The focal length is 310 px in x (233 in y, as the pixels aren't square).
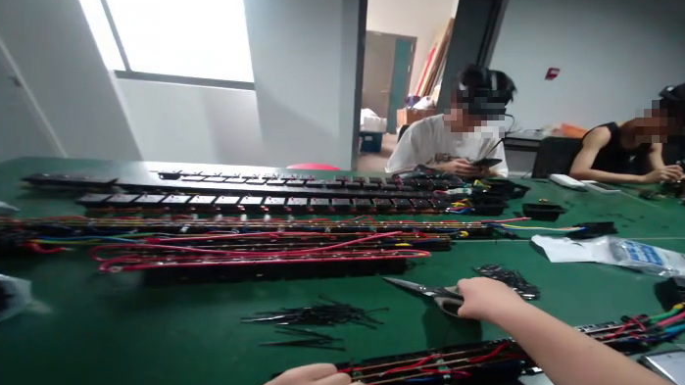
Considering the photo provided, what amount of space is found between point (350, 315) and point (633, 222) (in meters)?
0.941

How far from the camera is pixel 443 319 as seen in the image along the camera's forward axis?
40.3cm

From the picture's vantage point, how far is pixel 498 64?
3079 mm

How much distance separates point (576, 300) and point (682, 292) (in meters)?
0.175

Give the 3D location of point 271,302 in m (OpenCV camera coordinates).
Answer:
(-0.107, 0.222, 0.470)

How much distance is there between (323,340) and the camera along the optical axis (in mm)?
379

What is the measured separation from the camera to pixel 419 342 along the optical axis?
360mm

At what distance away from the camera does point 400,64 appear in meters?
7.147

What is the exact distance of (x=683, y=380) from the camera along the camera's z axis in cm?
26.8

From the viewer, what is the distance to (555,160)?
177.5 cm

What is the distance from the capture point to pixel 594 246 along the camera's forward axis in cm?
62.7

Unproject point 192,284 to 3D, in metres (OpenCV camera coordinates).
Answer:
(-0.232, 0.195, 0.513)

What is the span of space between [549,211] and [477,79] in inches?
26.41

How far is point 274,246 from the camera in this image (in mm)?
583

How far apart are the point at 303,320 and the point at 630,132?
73.18 inches

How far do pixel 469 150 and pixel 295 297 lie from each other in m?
1.222

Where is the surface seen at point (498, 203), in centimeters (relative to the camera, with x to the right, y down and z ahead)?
(45.5, 3.9, 86.6)
